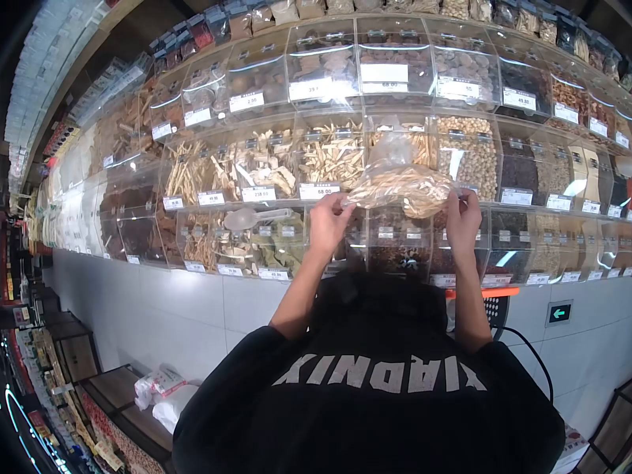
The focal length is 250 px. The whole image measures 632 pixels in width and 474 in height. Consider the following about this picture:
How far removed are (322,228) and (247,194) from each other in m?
0.276

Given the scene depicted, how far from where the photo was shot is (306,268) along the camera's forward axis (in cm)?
46.0

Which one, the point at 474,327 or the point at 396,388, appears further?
the point at 474,327

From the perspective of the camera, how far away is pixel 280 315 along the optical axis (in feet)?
1.428

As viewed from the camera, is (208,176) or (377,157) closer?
(377,157)

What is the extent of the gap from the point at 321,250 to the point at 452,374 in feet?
1.058

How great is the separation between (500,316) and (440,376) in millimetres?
778

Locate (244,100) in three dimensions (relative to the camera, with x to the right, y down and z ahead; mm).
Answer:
(-188, -347, 535)

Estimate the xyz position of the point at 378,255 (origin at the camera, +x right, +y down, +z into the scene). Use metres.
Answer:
(0.196, 0.058, 0.746)

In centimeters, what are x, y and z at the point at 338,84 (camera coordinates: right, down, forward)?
(4.6, -35.4, 48.4)

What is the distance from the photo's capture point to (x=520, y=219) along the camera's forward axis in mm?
538

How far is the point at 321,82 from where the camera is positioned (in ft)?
1.581

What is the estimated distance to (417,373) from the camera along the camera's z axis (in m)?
0.230

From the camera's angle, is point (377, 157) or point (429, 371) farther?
point (377, 157)

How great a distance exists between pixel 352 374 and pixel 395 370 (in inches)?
2.25

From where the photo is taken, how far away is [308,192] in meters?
0.596

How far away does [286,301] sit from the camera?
0.444 metres

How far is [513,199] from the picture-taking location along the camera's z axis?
45.6cm

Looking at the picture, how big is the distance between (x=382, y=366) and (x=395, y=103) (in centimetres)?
53.9

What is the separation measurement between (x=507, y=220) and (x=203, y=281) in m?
1.846

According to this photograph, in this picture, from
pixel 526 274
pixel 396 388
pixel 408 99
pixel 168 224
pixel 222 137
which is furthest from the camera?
pixel 168 224

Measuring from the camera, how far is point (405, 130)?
56.2 cm

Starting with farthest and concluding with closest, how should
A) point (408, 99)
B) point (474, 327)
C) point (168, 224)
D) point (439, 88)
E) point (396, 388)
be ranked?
point (168, 224) → point (408, 99) → point (439, 88) → point (474, 327) → point (396, 388)
